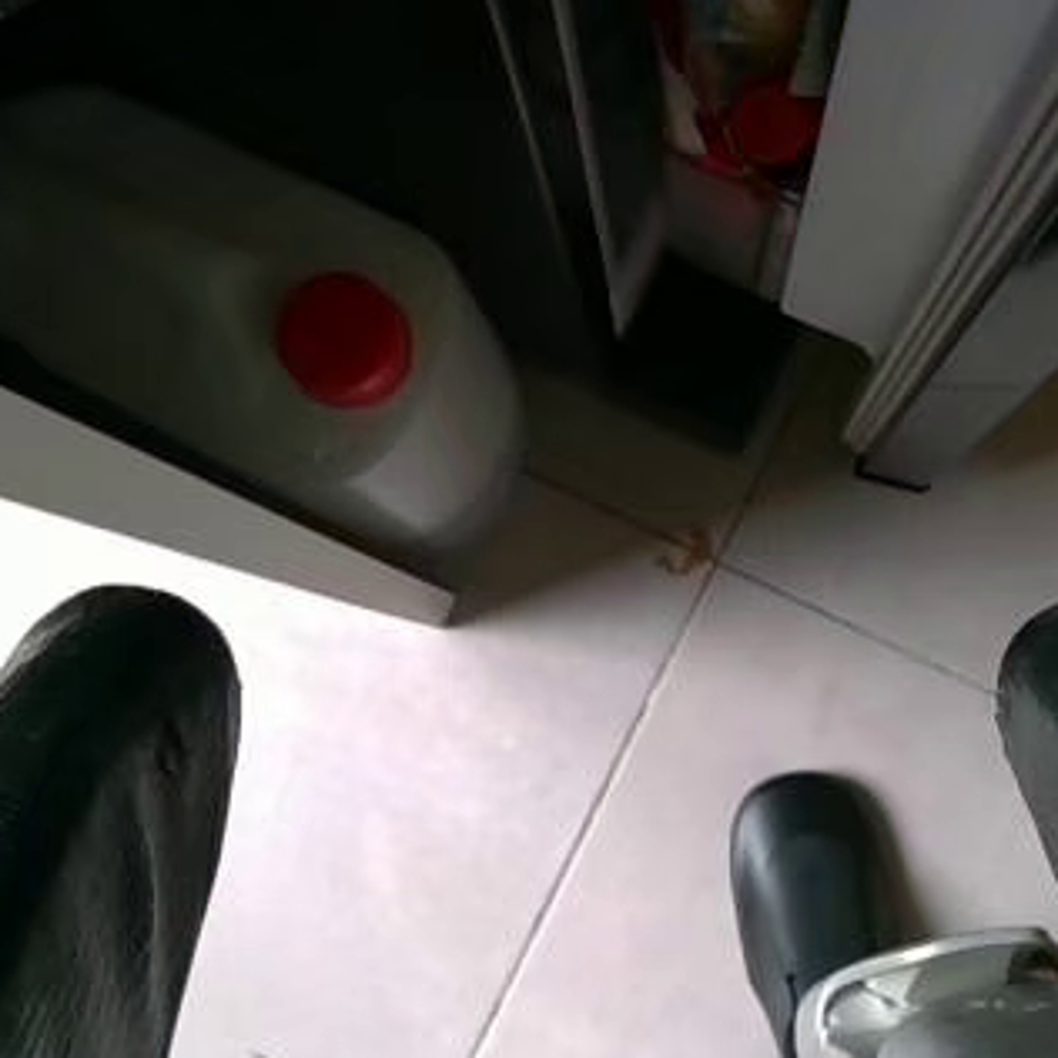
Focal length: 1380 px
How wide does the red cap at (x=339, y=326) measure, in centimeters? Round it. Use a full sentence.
The breadth of the red cap at (x=339, y=326) is about 4 cm.
